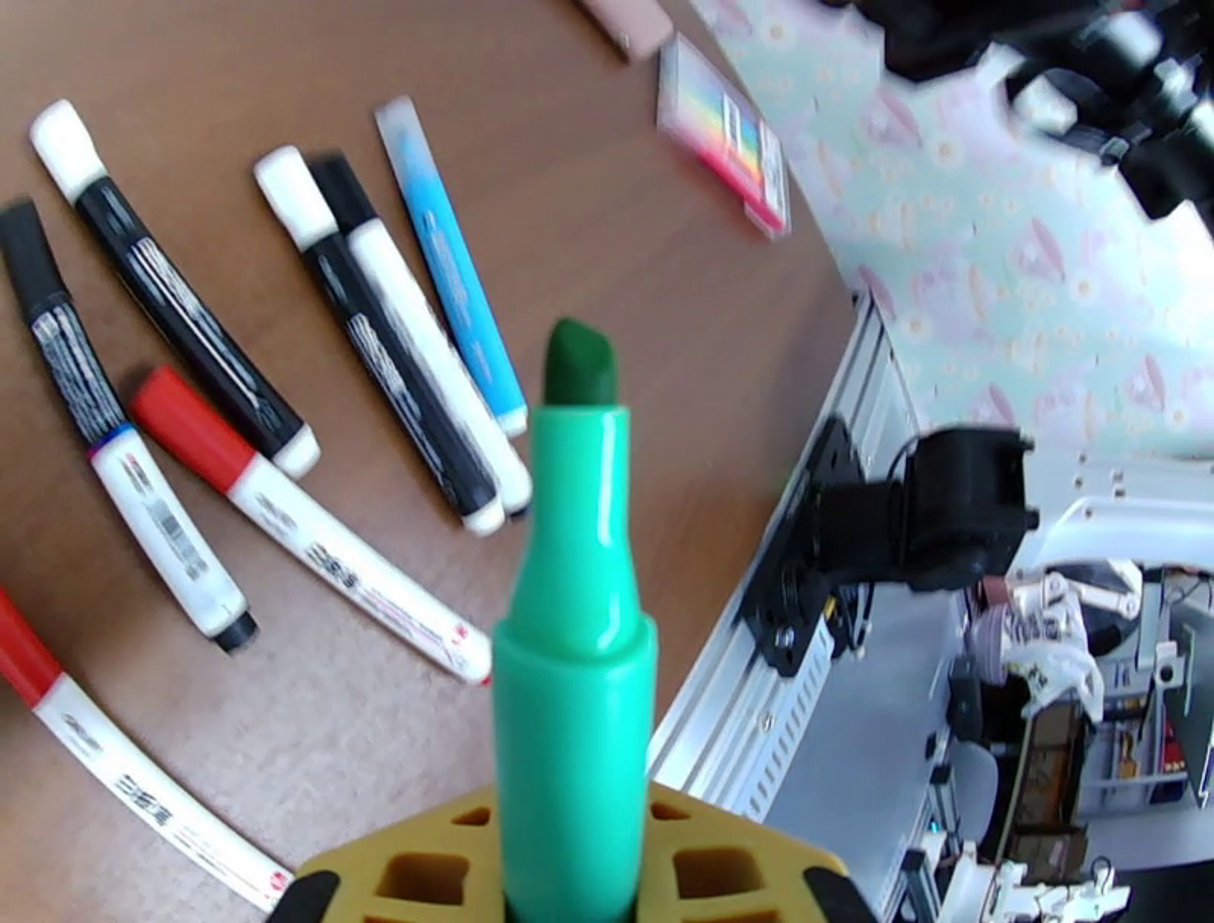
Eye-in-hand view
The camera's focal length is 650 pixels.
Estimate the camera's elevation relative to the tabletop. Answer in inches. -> ~7.4 inches
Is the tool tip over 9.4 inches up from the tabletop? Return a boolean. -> false
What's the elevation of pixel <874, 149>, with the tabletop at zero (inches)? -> ~2.6 inches
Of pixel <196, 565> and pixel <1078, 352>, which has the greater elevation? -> pixel <1078, 352>
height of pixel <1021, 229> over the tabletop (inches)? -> ~7.0 inches
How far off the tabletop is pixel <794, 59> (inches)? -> ~1.4 inches
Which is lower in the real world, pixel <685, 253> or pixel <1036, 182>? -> pixel <685, 253>
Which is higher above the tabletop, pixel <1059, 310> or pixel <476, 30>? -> pixel <1059, 310>
